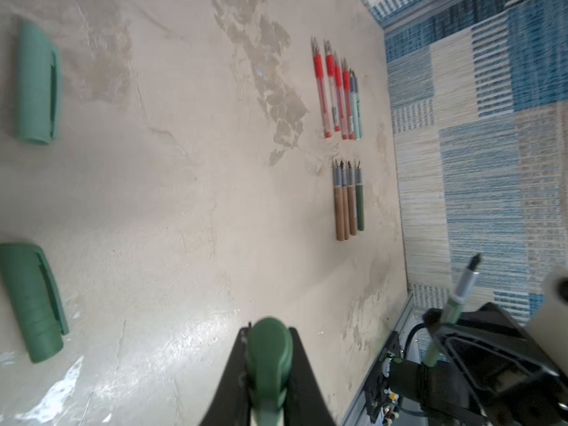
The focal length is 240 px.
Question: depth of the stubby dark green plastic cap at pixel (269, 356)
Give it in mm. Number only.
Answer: 69

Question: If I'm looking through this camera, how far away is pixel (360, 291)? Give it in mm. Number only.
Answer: 460

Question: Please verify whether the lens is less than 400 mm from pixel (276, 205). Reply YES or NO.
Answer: YES

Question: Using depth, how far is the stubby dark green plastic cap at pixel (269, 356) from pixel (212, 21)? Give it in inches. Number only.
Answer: 10.4

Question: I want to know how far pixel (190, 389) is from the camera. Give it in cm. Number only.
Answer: 18.8

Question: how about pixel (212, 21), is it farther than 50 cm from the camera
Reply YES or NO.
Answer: NO

